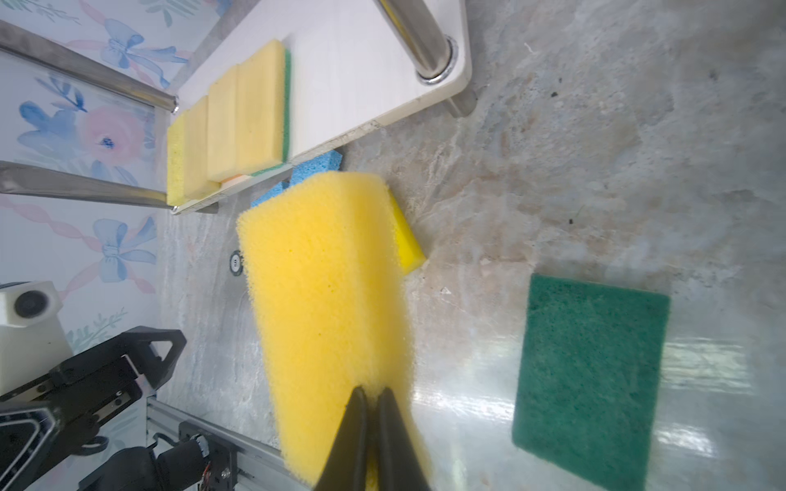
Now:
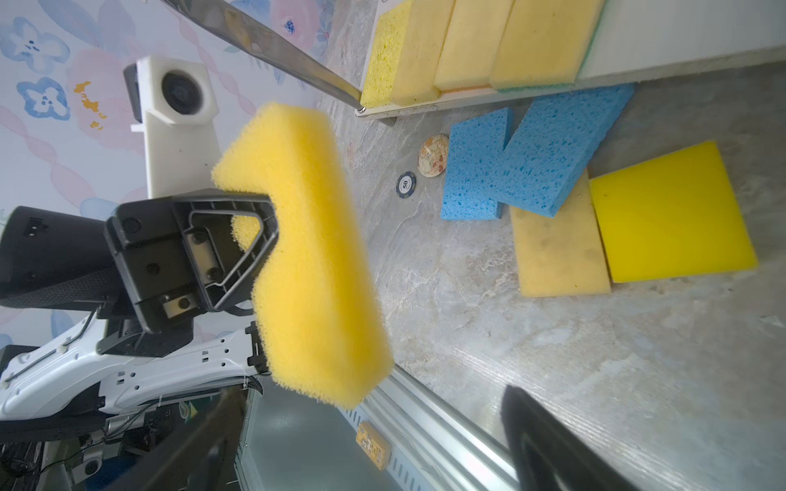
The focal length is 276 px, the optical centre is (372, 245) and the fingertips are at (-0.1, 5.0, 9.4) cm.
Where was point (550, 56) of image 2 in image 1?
[260, 147]
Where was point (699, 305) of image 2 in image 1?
[415, 295]
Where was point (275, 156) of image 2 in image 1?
out of view
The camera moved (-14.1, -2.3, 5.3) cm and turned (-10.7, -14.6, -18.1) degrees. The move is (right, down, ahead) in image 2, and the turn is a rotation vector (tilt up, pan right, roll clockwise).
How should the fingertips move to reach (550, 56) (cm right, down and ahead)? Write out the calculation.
Match in image 1: (260, 147)
Lens distortion: small
Corrected for the turn = (260, 147) rotated by (10.7, 14.6, 18.1) degrees = (373, 71)
Parallax in x = 373 - 550 = -177 px
Pixels from centre = 373 - 372 = 1 px
Depth = (focal length · move right - pixels from centre · move ahead) / parallax = (276 · (-14.1) - 1 · 5.3) / (-177) = (-3891.6 - 5.3) / (-177) = -3896.9 / (-177) = 22.0 cm
Right of the camera ≈ 14.3 cm
Down from the camera ≈ -14.2 cm
Offset = (right, down, depth) - fingertips = (14.3, -14.2, 22.0) - (-0.1, 5.0, 9.4) = (14.4, -19.2, 12.6) cm
If I closed now, would that point be between the fingertips? no
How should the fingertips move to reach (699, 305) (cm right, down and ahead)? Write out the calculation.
Match in image 1: (415, 295)
Lens distortion: small
Corrected for the turn = (415, 295) rotated by (10.7, 14.6, 18.1) degrees = (478, 268)
Parallax in x = 478 - 699 = -221 px
Pixels from centre = 478 - 372 = 106 px
Depth = (focal length · move right - pixels from centre · move ahead) / parallax = (276 · (-14.1) - 106 · 5.3) / (-221) = (-3891.6 - 561.8) / (-221) = -4453.4 / (-221) = 20.2 cm
Right of the camera ≈ 24.0 cm
Down from the camera ≈ 4.1 cm
Offset = (right, down, depth) - fingertips = (24.0, 4.1, 20.2) - (-0.1, 5.0, 9.4) = (24.1, -0.9, 10.8) cm
If I closed now, would that point be between the fingertips? no
